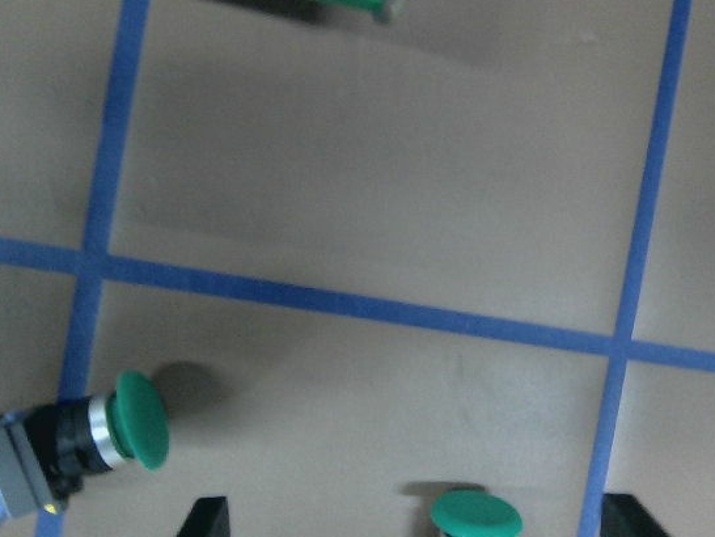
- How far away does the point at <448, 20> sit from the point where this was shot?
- 26.5 cm
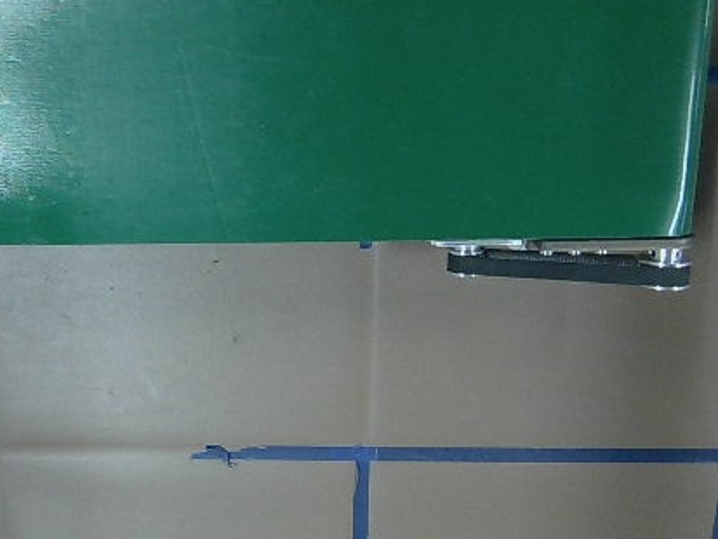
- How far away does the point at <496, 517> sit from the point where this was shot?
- 54.2 cm
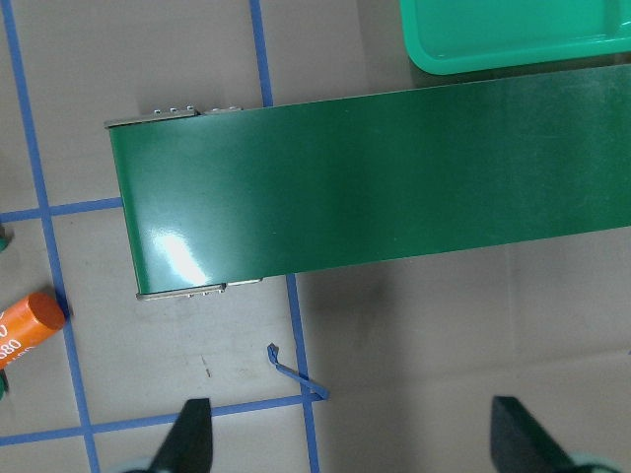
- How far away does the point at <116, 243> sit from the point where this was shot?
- 47.2 cm
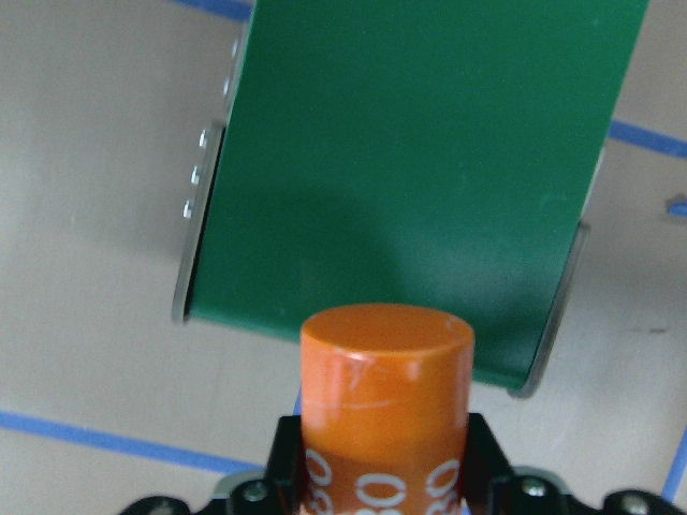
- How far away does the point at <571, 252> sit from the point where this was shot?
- 20.7 cm
